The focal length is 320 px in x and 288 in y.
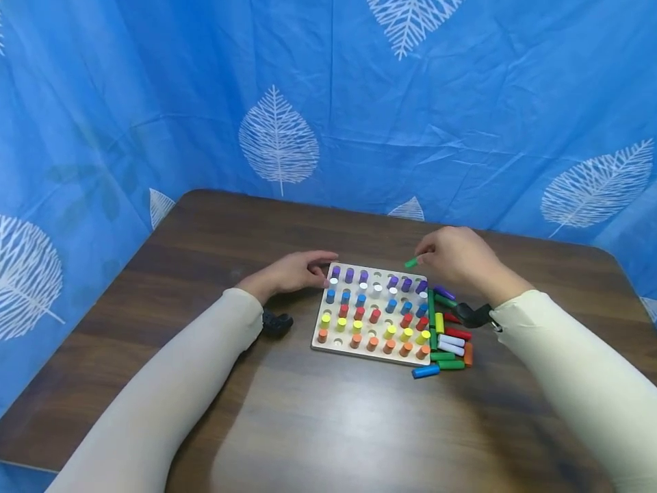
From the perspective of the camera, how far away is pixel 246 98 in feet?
1.86

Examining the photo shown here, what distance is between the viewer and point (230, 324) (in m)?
0.42

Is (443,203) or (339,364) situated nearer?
(339,364)

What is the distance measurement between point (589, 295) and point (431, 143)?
0.45 m

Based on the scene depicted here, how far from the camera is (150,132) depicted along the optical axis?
606mm

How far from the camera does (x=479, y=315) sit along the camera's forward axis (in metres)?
0.42

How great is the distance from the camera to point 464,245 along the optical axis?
0.42 m

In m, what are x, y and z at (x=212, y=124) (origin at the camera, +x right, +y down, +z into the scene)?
(-0.227, -0.267, 0.635)

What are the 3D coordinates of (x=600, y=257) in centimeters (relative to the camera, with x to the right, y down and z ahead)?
(60.9, 2.7, 71.1)

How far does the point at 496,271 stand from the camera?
388 millimetres

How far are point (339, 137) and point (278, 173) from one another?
166mm

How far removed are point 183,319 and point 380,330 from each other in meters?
0.33

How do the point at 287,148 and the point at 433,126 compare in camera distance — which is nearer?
the point at 433,126

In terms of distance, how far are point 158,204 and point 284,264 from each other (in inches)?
13.25

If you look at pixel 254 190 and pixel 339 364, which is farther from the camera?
pixel 254 190

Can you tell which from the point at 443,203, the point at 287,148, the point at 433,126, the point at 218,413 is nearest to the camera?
the point at 218,413

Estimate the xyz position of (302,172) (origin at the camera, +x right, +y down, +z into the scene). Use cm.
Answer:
(-5.7, -17.9, 69.3)

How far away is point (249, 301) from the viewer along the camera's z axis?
463 millimetres

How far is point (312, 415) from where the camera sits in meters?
0.45

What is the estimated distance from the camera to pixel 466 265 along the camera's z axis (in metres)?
0.41

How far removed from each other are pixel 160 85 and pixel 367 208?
486 mm

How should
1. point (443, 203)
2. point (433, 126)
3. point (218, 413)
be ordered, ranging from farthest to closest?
1. point (443, 203)
2. point (433, 126)
3. point (218, 413)

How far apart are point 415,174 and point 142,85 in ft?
1.73
